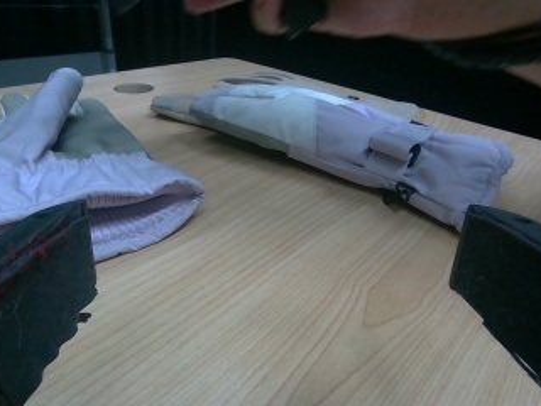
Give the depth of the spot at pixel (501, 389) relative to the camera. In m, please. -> 0.150 m
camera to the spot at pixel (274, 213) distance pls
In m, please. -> 0.241 m
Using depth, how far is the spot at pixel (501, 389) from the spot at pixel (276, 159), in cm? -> 21.3 cm
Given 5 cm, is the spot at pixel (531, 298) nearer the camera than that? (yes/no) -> no
